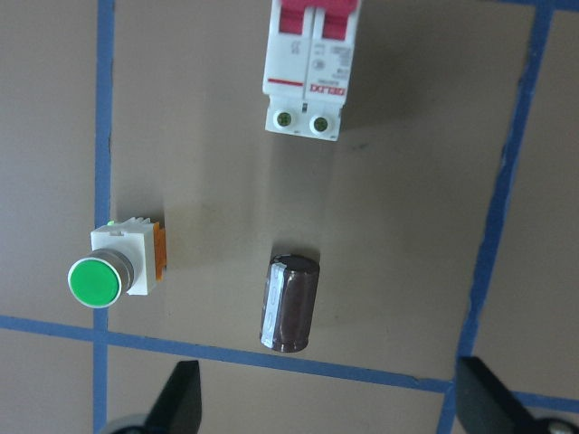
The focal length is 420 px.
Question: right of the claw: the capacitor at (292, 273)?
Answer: no

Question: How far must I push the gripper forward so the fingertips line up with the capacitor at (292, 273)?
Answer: 3.2 in

